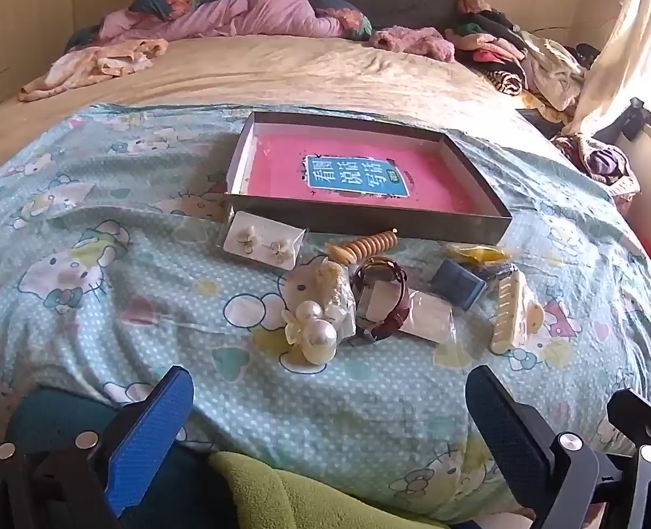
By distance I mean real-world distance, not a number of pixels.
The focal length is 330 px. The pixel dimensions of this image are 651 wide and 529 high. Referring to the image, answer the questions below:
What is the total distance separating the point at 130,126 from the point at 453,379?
58.5 centimetres

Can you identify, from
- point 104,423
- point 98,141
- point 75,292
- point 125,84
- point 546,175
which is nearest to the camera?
point 104,423

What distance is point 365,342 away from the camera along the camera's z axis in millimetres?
255

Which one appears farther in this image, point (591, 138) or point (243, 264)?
point (591, 138)

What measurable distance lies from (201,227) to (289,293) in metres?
0.103

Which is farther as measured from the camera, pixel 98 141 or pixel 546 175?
pixel 546 175

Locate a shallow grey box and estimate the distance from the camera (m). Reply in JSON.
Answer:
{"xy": [372, 219], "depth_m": 0.312}

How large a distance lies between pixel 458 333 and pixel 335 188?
0.209 m

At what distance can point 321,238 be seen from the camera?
318 millimetres

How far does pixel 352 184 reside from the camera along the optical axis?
0.387 meters

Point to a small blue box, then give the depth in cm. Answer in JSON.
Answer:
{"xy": [458, 283], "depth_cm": 27.7}

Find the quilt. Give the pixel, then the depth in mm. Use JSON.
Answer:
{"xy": [56, 270], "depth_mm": 244}

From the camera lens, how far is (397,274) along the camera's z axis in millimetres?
273

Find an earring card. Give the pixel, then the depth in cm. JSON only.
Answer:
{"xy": [263, 243], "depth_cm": 28.6}

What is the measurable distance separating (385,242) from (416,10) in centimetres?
207.4

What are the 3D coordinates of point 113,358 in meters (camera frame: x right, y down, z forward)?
(-0.161, 0.069, 0.210)

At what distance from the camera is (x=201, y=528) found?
0.134 m

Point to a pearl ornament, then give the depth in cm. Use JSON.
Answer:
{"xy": [311, 329], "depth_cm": 22.8}

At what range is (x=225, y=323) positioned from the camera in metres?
0.244

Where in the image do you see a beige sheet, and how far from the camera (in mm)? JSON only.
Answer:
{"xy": [300, 70], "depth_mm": 778}

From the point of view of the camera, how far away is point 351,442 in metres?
0.213

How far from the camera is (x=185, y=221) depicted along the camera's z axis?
0.289 metres

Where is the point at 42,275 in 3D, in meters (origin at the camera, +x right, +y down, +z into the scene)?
(-0.275, 0.006, 0.238)
